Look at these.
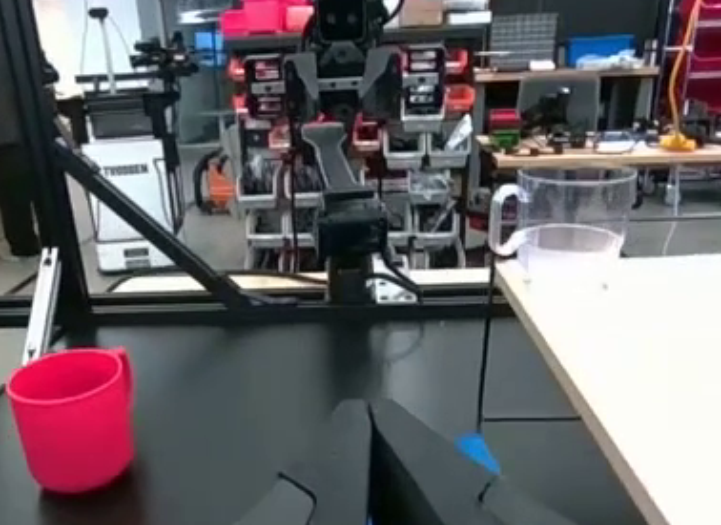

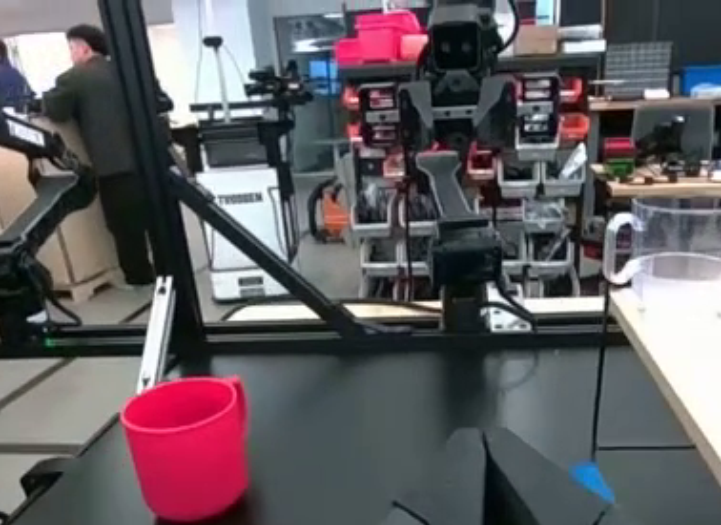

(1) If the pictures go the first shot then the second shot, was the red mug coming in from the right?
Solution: no
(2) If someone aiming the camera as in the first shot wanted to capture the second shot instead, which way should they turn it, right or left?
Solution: left
